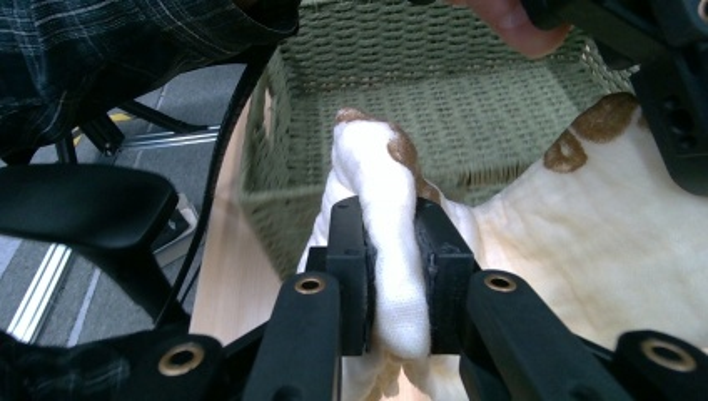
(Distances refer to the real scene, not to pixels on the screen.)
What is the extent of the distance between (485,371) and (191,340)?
52 millimetres

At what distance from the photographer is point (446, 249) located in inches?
3.07

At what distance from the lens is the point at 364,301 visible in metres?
0.078

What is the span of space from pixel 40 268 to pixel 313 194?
1.378 metres

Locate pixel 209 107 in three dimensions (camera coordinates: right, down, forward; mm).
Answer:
(-636, -418, 1609)

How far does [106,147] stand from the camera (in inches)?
56.91

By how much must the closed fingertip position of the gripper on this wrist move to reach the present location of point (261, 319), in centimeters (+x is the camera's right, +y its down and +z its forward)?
(-8.5, 9.0, 18.9)

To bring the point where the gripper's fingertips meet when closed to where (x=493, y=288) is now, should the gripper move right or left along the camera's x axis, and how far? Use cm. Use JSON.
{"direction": "right", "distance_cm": 1.8}

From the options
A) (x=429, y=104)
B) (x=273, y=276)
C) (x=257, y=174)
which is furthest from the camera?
(x=429, y=104)

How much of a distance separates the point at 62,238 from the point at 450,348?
0.394 metres

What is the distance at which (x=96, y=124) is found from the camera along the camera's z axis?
1379 mm

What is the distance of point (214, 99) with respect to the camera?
5.405ft

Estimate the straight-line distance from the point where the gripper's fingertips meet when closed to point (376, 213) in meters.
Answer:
0.020

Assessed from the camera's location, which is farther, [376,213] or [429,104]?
[429,104]

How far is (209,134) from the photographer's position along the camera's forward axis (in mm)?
1464

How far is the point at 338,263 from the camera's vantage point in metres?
0.076

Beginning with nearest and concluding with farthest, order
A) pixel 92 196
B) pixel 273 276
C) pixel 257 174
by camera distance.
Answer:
1. pixel 257 174
2. pixel 273 276
3. pixel 92 196

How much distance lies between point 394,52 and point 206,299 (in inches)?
13.62

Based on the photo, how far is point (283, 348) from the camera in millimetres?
55

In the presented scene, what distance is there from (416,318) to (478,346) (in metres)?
0.014

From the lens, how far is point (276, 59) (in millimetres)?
406

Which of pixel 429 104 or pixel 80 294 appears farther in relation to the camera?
pixel 80 294

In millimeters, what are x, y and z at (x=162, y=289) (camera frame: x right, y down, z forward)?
(-269, 125, 512)

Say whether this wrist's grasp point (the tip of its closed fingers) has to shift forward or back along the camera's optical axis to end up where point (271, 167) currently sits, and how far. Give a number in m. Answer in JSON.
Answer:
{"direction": "forward", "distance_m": 0.208}

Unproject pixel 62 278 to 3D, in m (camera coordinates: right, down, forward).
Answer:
(-0.919, 0.243, 1.140)

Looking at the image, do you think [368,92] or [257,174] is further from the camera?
[368,92]

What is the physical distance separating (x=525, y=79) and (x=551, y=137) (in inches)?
4.12
